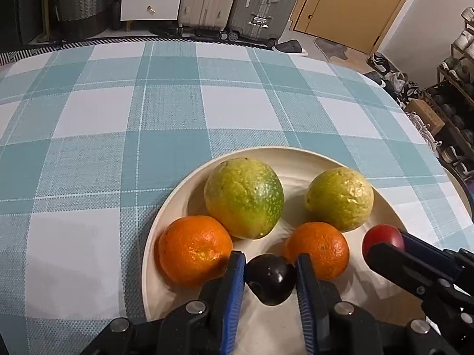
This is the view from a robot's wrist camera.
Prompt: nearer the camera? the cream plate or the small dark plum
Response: small dark plum

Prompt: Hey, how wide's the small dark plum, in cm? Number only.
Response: 2.4

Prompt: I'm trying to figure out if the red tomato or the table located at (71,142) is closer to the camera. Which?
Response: red tomato

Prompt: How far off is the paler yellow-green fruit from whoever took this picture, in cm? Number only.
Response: 18.2

